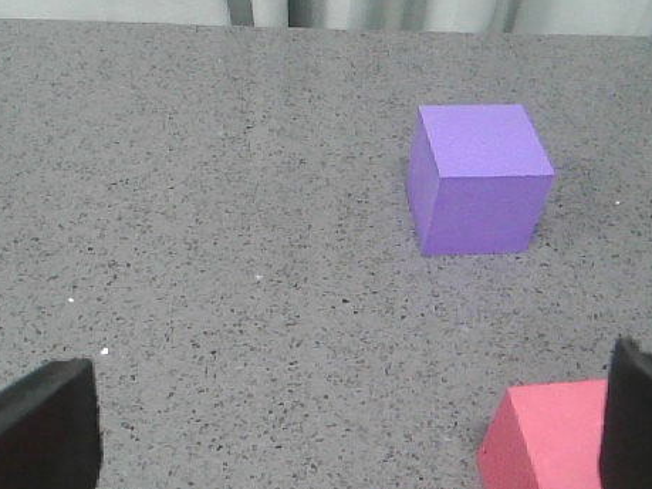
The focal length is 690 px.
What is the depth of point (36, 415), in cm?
8.0
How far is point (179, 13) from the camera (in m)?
0.543
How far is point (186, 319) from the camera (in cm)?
35.3
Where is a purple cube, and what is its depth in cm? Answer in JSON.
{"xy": [480, 175], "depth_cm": 35.2}
